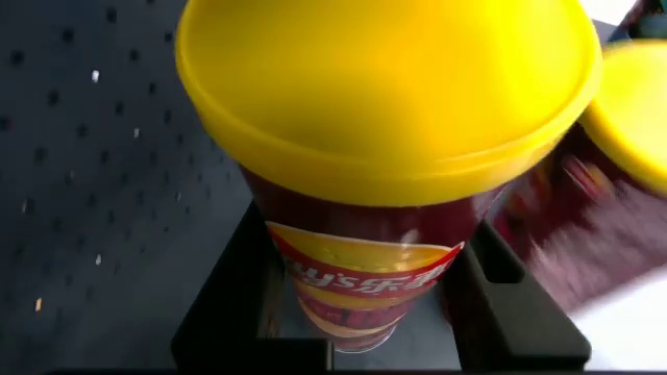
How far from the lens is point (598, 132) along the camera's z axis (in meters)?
0.099

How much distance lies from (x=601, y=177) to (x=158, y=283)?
0.314 metres

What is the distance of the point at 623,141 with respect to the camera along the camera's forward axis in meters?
0.095

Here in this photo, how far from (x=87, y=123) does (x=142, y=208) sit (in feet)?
0.284

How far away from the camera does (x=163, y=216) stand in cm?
30.7

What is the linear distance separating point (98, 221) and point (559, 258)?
0.305 meters

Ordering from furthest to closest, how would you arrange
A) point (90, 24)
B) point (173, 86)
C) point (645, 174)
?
point (173, 86)
point (90, 24)
point (645, 174)

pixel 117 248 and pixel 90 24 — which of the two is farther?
pixel 117 248

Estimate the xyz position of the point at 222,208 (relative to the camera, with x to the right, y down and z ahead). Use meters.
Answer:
(-0.111, 0.014, 0.338)

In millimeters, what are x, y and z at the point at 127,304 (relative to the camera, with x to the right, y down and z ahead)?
(-173, 92, 284)

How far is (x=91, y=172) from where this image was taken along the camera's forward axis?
24.3 cm

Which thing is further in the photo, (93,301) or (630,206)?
(93,301)

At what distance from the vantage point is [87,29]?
0.204 metres

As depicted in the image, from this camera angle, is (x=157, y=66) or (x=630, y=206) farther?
(x=157, y=66)

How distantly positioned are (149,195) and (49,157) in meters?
0.079

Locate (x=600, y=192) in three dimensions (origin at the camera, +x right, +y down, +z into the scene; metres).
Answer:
(0.090, -0.001, 0.112)

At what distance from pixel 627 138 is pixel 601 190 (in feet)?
0.077

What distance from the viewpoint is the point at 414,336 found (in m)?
0.254

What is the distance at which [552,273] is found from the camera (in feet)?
0.489

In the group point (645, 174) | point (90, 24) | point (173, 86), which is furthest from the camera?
point (173, 86)

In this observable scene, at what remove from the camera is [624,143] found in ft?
0.310

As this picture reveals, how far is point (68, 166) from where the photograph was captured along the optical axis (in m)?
0.230

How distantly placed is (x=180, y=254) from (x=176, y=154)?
9.2 cm
